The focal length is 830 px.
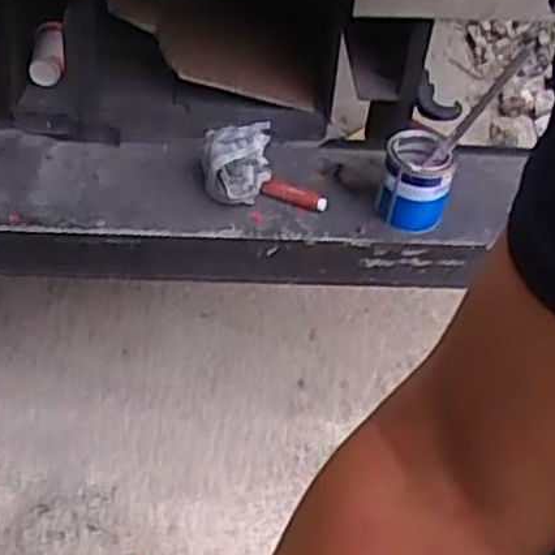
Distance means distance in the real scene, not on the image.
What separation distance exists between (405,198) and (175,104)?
0.401m

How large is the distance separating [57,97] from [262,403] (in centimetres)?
64.7

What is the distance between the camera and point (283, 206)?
1.236m

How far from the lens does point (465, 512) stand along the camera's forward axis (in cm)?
37.1

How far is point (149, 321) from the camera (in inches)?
63.32

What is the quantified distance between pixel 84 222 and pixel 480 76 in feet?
4.934

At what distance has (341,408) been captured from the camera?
1542mm

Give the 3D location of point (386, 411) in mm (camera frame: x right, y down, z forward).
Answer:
(52, 65, 406)

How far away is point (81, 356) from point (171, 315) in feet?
0.632

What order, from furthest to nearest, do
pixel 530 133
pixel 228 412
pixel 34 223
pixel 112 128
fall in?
pixel 530 133 → pixel 228 412 → pixel 112 128 → pixel 34 223

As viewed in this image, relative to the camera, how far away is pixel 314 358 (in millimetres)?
1584

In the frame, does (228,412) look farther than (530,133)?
No

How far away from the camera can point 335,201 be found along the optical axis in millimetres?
1250

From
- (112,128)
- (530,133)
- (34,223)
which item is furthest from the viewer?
(530,133)

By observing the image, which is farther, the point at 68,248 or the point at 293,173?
the point at 293,173

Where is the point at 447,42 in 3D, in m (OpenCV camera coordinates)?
(0.461, -0.640, 2.277)

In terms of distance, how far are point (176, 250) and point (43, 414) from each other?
0.475 metres

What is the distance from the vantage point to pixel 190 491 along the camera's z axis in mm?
1398

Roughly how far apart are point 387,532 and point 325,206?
0.890 metres

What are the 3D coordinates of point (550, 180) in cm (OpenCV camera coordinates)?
(10.5, -3.8, 32.6)

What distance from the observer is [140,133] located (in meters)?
1.324

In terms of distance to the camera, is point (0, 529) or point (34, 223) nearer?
point (34, 223)

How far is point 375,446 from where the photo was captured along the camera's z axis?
0.402 metres
